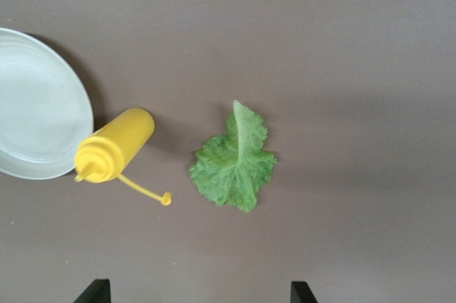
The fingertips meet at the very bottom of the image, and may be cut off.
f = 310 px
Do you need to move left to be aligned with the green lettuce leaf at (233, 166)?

No

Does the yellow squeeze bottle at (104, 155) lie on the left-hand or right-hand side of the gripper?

left

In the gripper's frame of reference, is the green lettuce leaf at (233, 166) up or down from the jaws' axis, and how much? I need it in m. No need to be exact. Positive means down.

-0.04

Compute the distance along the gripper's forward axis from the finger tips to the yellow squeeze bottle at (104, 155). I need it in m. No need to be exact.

0.13

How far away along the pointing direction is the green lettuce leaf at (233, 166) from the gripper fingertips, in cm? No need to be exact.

27

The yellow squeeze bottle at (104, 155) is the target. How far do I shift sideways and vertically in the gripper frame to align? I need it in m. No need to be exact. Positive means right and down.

-0.10, -0.07

